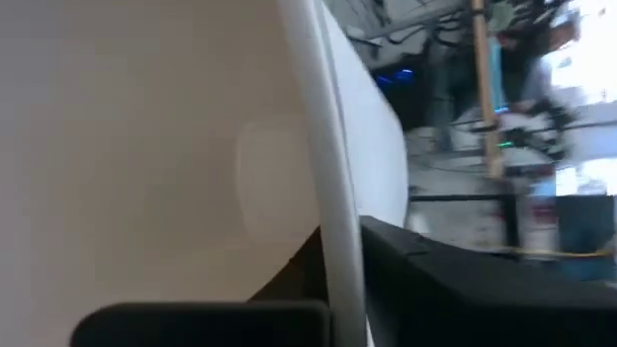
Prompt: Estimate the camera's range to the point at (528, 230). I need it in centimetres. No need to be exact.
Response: 226 centimetres.

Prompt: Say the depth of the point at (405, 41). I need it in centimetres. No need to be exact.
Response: 261 centimetres.

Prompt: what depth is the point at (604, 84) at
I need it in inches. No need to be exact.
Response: 100 inches.

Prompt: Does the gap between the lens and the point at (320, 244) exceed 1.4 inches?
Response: Yes.

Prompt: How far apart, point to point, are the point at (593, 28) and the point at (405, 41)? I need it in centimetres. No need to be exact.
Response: 144 centimetres.

